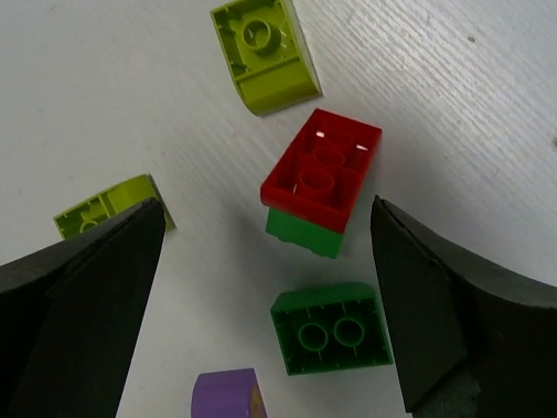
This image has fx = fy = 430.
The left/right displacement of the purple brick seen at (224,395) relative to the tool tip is 0.9 inches to the left.
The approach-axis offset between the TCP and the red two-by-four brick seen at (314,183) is 0.6 inches.
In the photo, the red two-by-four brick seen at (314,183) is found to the right of the gripper.
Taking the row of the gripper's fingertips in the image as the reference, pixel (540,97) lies above it.
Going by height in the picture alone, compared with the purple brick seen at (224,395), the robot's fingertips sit higher.
